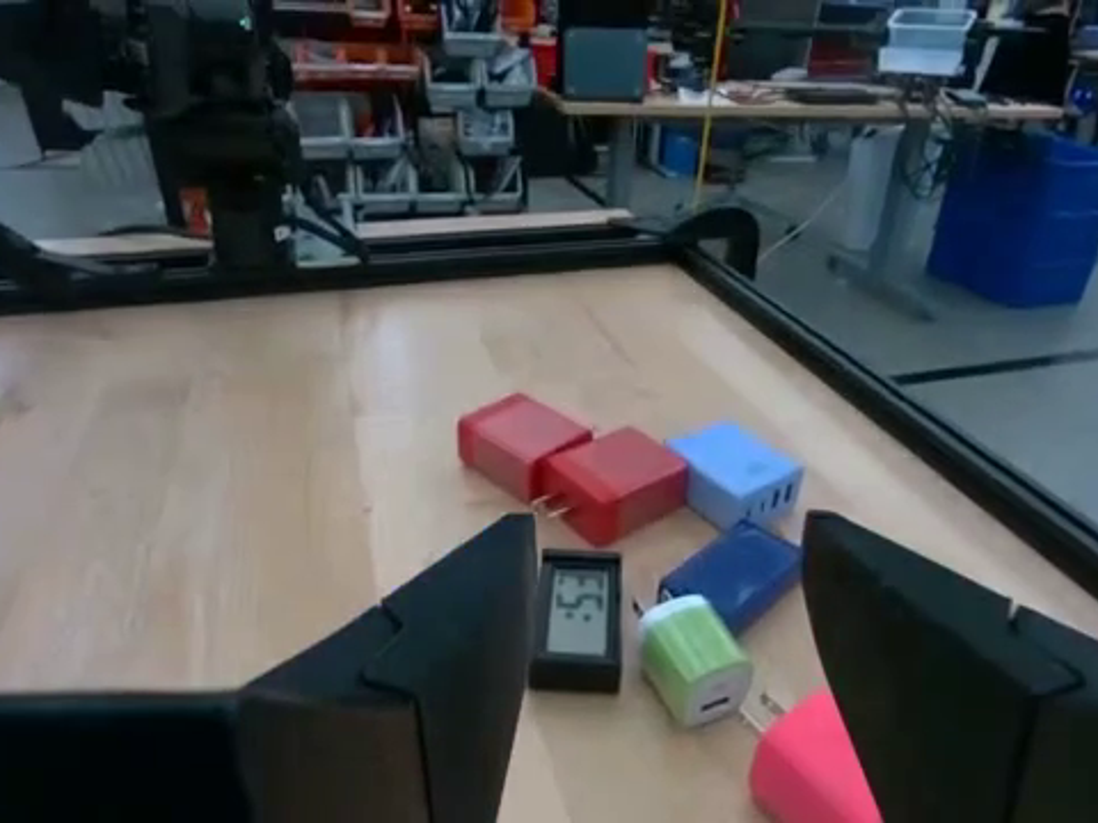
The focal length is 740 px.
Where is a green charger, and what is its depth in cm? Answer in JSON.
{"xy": [696, 664], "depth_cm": 25.1}
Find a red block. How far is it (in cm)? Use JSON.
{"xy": [616, 478], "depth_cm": 34.3}
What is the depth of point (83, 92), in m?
0.37
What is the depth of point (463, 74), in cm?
205.4
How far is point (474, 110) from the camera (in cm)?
207.2
